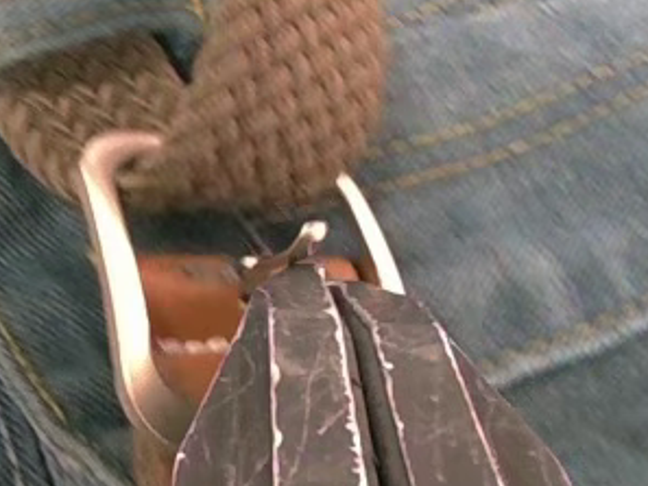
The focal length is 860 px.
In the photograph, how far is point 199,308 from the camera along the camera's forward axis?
0.339ft

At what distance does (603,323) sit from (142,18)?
0.277 feet

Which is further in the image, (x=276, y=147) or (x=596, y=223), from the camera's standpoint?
(x=596, y=223)

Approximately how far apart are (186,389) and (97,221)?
0.080 feet

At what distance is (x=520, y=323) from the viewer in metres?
0.13

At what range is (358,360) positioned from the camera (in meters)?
0.08

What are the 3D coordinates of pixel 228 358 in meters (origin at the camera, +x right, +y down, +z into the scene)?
(-0.009, 0.010, 0.075)

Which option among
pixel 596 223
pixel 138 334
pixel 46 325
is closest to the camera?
pixel 138 334

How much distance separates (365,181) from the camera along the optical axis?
0.458ft

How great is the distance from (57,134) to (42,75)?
0.01 meters

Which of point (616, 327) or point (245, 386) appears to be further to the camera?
point (616, 327)

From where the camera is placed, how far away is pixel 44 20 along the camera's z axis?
12.3 centimetres

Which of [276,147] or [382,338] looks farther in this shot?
[276,147]

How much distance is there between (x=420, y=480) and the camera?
2.52 inches

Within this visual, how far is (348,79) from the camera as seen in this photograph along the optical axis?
116mm

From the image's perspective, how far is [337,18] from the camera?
0.377 feet

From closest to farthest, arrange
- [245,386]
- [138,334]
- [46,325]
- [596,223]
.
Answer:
[245,386] → [138,334] → [46,325] → [596,223]

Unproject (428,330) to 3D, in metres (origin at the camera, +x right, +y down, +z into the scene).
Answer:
(0.009, 0.008, 0.080)

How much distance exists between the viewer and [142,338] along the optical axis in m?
0.10

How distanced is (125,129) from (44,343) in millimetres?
32

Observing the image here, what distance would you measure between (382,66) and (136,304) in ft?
0.16

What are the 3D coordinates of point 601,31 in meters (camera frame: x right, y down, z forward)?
(0.052, -0.040, 0.163)
